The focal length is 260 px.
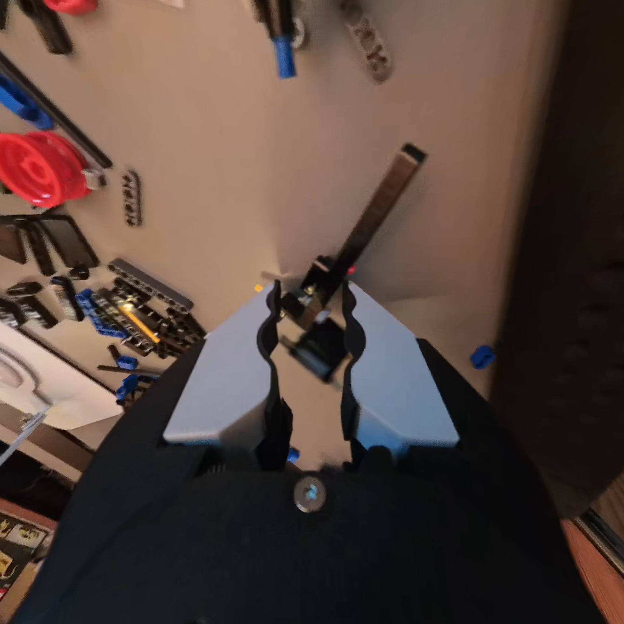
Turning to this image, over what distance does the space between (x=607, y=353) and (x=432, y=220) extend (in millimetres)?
116

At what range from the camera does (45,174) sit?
0.417 ft

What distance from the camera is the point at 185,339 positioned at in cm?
20.5

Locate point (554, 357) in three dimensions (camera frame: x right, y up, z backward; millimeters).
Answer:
(133, -25, -144)

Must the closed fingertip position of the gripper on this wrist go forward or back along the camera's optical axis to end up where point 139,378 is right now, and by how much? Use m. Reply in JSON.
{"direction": "forward", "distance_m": 0.087}

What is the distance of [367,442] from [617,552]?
578 millimetres

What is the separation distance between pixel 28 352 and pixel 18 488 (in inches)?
66.52

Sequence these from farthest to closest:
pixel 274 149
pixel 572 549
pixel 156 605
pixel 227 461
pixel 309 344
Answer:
1. pixel 572 549
2. pixel 309 344
3. pixel 274 149
4. pixel 227 461
5. pixel 156 605

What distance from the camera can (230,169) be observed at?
0.416ft

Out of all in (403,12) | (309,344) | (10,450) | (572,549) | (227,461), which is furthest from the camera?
(572,549)

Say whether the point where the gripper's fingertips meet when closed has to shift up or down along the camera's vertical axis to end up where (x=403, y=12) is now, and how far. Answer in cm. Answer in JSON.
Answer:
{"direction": "up", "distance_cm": 8.6}

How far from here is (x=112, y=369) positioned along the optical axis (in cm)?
23.2

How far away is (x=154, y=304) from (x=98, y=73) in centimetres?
12.4

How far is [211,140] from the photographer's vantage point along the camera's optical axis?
0.12 m

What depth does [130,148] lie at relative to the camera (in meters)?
0.13

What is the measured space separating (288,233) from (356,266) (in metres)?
0.04

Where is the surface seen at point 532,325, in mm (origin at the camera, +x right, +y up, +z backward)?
(116, -7, -137)

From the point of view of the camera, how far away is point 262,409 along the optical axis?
2.73 inches

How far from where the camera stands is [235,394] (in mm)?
73

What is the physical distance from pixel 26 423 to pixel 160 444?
363 mm

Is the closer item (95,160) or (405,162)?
(405,162)

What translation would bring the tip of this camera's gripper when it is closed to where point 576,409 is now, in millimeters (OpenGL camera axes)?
(166, -77, -13)

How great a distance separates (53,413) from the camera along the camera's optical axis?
0.32 m

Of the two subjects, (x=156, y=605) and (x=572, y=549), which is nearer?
(x=156, y=605)

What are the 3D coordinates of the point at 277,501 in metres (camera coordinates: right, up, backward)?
(-0.006, -0.035, -0.048)

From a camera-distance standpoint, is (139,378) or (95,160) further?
(139,378)

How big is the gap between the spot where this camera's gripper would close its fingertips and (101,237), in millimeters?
132
